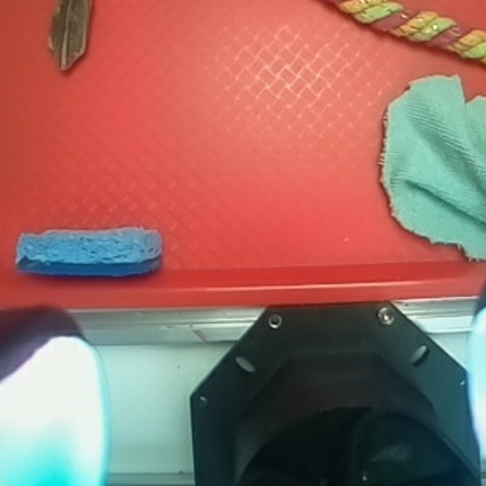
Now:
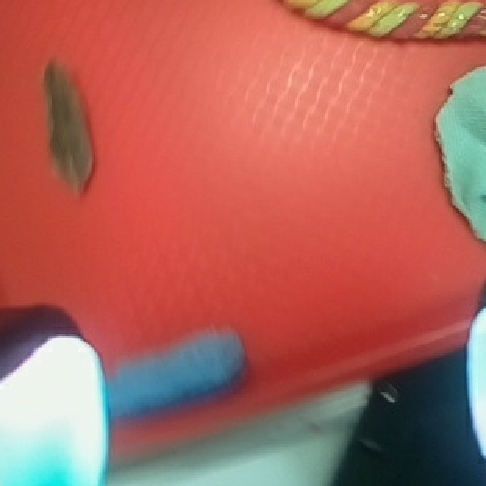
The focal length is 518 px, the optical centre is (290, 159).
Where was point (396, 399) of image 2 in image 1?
[277, 326]
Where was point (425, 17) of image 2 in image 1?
[405, 18]
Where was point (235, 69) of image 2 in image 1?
[233, 11]
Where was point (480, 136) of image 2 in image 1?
[420, 131]
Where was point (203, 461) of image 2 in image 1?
[93, 340]
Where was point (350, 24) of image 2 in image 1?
[342, 4]
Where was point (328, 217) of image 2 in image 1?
[272, 160]
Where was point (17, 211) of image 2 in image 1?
[4, 71]
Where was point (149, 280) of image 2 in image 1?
[99, 165]
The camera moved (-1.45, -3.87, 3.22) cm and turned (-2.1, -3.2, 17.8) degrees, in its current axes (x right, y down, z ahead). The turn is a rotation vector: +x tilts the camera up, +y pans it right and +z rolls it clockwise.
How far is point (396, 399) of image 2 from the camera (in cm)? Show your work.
Match in image 1: (277, 326)
Lens distortion: small
Without the rotation = (277, 326) rotated by (2.1, 3.2, -17.8) degrees = (354, 298)
Parallax in y = 298 - 399 = -101 px
Pixels from centre = 298 - 159 = 139 px
Depth = (focal length × move down - pixels from centre × move ahead) / parallax = (518 × (-3.87) - 139 × 3.22) / (-101) = (-2004.66 - 447.58) / (-101) = -2452.24 / (-101) = 24.3 cm
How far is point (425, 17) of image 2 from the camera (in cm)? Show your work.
Match in image 1: (405, 18)
Lens distortion: small
Without the rotation = (405, 18) rotated by (2.1, 3.2, -17.8) degrees = (384, -38)
Parallax in y = -38 - 17 = -55 px
Pixels from centre = -38 - 159 = -197 px
Depth = (focal length × move down - pixels from centre × move ahead) / parallax = (518 × (-3.87) - (-197) × 3.22) / (-55) = (-2004.66 - (-634.34)) / (-55) = -1370.32 / (-55) = 24.9 cm
